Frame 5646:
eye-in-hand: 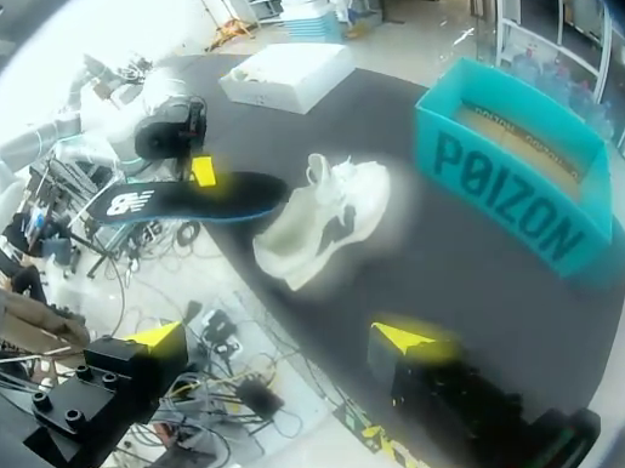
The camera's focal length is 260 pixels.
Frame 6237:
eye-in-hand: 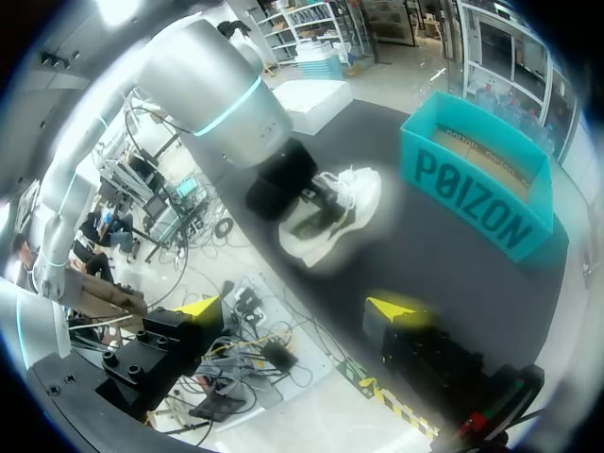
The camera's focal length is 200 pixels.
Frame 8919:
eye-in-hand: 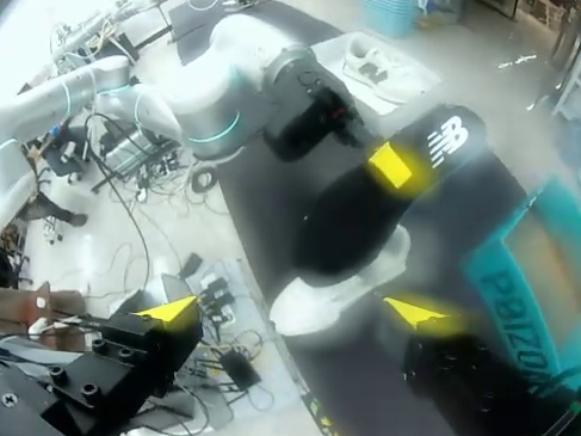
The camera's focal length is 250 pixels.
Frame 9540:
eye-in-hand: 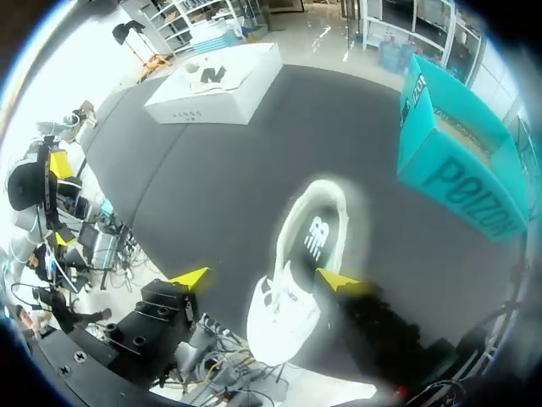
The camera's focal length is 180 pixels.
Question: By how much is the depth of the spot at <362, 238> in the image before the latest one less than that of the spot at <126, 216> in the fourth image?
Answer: 7.3 inches

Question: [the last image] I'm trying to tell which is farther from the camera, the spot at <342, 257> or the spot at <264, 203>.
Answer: The spot at <264, 203>

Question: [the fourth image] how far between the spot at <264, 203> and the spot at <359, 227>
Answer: 6.9 inches

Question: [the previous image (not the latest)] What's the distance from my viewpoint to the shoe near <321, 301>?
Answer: 15.0 inches

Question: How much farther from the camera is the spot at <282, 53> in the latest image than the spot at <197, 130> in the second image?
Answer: 60.9 inches

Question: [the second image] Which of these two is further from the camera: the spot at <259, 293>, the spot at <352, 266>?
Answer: The spot at <259, 293>

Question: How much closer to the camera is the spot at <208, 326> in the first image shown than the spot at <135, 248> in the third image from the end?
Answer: 48.2 inches

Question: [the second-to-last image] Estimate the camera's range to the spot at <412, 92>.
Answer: 22.5 inches

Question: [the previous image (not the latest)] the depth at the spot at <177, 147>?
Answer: 71.3 inches

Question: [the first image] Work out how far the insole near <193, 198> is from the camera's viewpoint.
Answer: 11.0 inches

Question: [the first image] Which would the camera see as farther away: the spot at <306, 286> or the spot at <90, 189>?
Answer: The spot at <90, 189>

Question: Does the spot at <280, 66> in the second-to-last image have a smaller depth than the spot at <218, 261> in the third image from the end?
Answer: Yes

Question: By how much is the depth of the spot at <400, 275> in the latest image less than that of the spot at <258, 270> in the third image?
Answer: 11.8 inches

